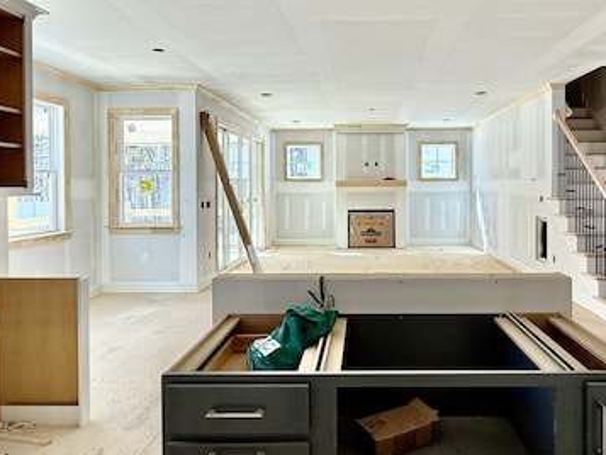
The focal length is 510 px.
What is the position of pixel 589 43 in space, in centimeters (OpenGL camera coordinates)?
(252, 162, -412)

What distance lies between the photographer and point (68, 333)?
3.17 m

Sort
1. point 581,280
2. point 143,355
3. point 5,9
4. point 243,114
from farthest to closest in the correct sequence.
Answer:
point 243,114 > point 581,280 > point 143,355 > point 5,9

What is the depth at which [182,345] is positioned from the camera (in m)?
4.60

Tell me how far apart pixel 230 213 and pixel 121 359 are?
417 cm

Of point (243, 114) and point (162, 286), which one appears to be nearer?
point (162, 286)

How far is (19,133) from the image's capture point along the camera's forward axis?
311 centimetres

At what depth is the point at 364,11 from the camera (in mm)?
3448

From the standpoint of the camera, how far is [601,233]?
5229 millimetres

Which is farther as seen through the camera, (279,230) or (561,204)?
(279,230)

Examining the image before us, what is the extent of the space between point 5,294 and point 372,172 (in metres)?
8.16

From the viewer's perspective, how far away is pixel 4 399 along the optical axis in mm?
3289

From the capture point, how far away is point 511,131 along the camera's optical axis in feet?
24.8

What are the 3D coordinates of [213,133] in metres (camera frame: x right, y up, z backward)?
(-1.13, 1.25, -6.78)

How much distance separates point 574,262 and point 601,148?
1830 mm

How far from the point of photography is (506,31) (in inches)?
151

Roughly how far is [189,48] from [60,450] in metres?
3.24

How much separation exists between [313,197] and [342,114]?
2698 millimetres

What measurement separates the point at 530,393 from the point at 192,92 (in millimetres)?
5762

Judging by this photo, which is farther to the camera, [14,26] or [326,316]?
[14,26]

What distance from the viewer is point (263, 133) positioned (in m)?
10.5

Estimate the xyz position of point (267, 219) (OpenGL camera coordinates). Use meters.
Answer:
(-0.69, 0.20, -10.93)

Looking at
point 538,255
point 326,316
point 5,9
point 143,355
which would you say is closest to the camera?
point 326,316
